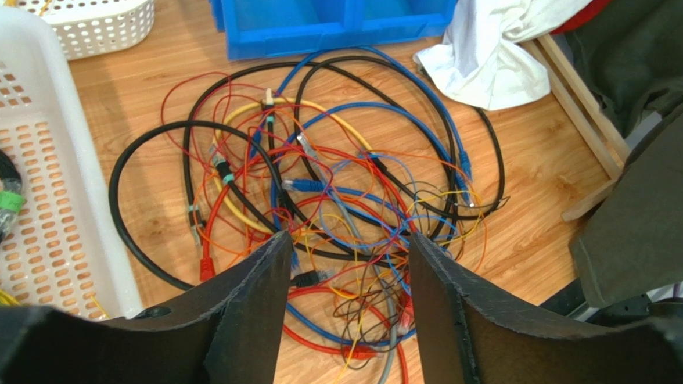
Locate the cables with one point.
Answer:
(324, 167)

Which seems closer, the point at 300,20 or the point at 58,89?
the point at 58,89

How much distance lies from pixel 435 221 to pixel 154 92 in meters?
0.365

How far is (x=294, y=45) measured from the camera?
0.458 m

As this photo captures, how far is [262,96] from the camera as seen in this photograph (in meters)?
0.467

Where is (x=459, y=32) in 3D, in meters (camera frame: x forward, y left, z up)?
(0.541, -0.170, 0.230)

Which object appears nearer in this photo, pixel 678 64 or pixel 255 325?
pixel 255 325

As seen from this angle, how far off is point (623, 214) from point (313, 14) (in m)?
0.484

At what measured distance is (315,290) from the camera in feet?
1.329

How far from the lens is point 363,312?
1.352ft

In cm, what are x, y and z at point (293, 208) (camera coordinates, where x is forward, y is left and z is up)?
(41.0, 5.2, -1.8)

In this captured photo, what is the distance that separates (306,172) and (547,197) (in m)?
0.352

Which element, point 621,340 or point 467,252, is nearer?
point 621,340

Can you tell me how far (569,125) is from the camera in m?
0.594

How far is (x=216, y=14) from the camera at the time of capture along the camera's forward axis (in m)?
0.448

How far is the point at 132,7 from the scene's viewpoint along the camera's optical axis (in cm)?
36.3

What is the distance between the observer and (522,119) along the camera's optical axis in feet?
1.872

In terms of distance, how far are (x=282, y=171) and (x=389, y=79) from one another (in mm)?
209
